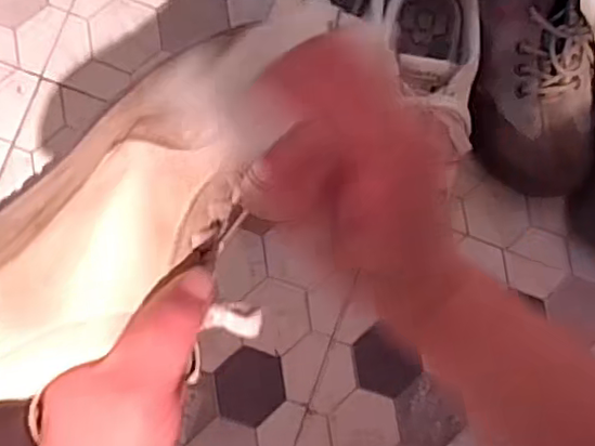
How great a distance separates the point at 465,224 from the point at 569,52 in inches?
6.50

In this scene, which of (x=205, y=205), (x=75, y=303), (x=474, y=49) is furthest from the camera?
(x=474, y=49)

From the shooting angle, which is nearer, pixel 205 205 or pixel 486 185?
pixel 205 205

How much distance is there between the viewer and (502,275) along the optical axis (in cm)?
56.9

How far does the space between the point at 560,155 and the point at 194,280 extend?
0.359 meters

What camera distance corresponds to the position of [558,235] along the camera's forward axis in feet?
1.877

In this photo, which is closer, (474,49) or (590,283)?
(474,49)

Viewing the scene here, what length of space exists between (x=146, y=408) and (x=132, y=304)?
0.038 m

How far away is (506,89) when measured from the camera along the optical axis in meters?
0.520

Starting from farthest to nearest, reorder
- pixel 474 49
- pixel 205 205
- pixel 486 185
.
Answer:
pixel 486 185
pixel 474 49
pixel 205 205

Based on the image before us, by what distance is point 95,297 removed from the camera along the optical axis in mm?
241

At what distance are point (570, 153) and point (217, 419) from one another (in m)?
0.356

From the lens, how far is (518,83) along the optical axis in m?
0.515

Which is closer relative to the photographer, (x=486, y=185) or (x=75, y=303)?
(x=75, y=303)

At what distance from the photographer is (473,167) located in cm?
56.5

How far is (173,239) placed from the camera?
0.869ft

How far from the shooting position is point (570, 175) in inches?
20.25

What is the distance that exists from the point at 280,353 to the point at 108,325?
321 mm

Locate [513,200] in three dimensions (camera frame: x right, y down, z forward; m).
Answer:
(0.191, -0.020, 0.572)

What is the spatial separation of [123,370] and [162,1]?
412 millimetres

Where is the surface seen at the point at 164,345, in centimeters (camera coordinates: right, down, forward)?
(-4.7, 4.3, 23.8)

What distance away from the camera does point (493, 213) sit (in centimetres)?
57.0

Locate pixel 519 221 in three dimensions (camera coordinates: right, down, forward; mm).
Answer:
(197, -2, 574)
